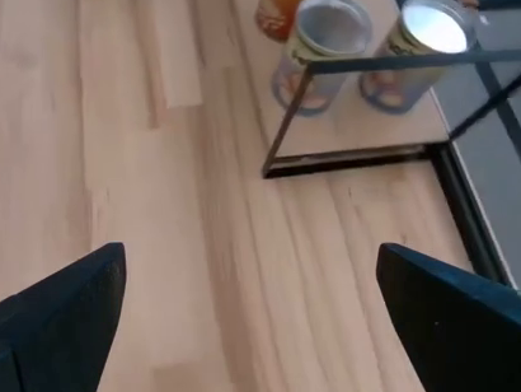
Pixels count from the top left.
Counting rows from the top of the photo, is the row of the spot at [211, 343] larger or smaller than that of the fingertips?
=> The row number is larger for the spot at [211, 343].
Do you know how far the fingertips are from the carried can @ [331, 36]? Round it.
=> The carried can @ [331, 36] sits 0.30 m from the gripper's fingertips.
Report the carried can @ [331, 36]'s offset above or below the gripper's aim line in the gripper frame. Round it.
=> For the arm to point straight at the carried can @ [331, 36], its up/down shift in the gripper's own frame is 0.05 m up.
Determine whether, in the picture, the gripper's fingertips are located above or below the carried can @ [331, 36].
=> In the picture, the gripper's fingertips are below the carried can @ [331, 36].
